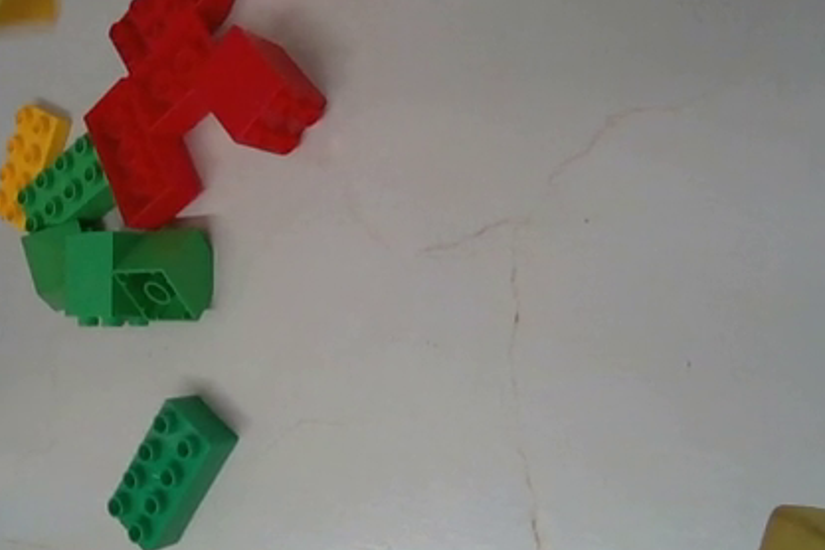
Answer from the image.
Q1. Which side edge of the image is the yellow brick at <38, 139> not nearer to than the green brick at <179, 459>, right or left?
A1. right

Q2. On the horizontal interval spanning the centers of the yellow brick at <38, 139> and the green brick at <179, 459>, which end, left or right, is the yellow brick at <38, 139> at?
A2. left

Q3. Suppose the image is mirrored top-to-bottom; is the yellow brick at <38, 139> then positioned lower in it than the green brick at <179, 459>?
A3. yes

